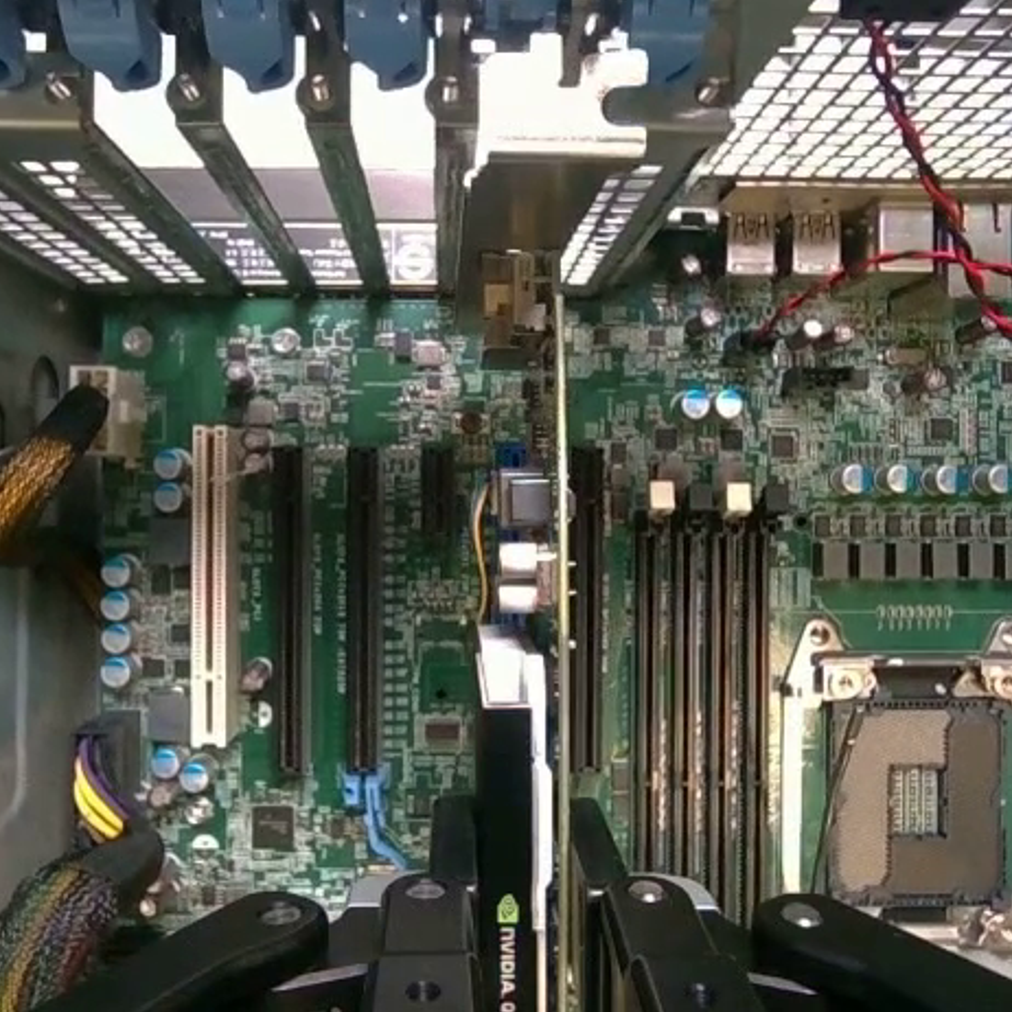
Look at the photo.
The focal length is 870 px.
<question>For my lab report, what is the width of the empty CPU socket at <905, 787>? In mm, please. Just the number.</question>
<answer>49</answer>
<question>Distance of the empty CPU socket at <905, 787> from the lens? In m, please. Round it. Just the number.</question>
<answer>0.24</answer>
